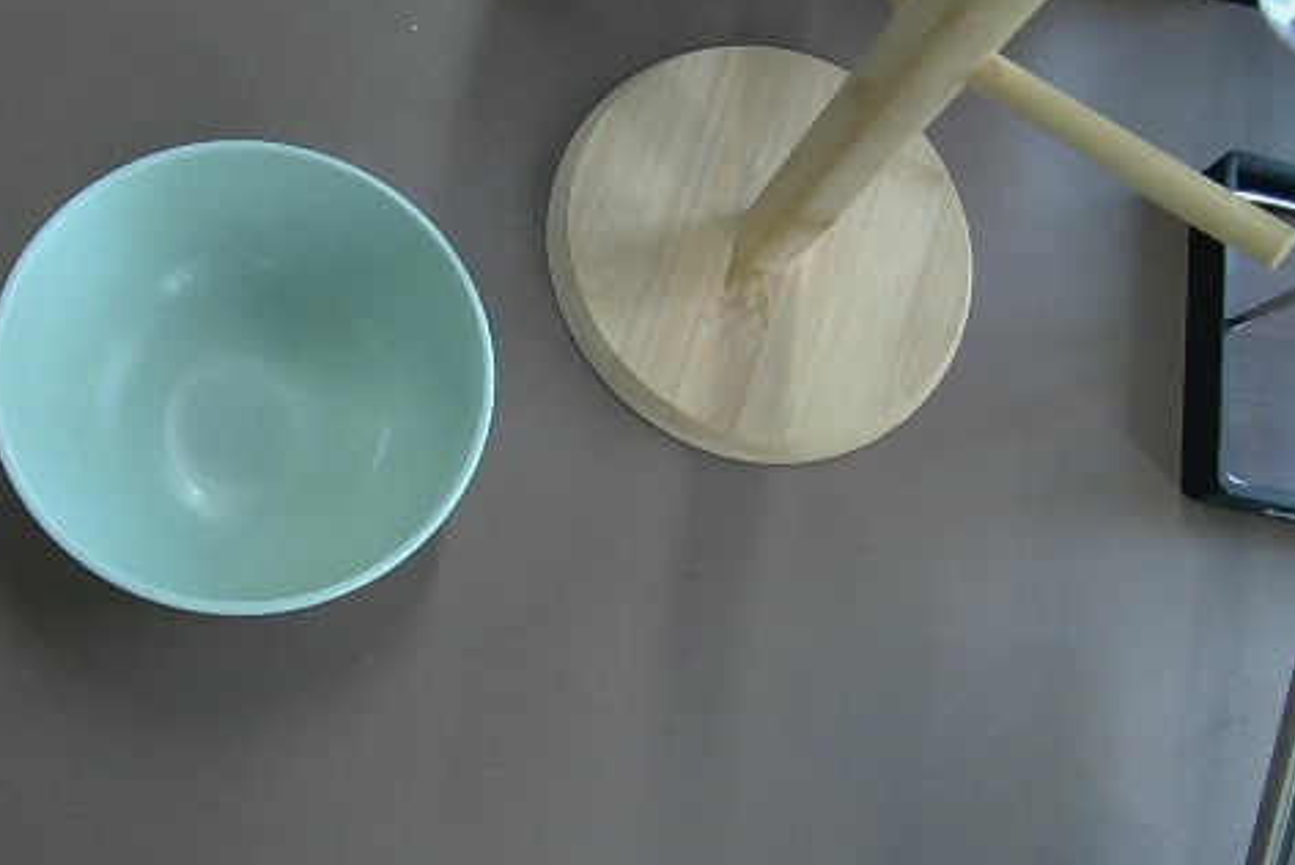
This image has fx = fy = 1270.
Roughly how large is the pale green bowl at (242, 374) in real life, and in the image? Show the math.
Actual size ≈ 13.2 cm
Opposite edges: (66, 205), (411, 550)
Size in pixels = sqrt((411 - 66)^2 + (550 - 205)^2) = 488 px
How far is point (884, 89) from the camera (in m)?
0.32
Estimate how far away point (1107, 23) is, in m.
0.49
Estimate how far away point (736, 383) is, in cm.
41.7
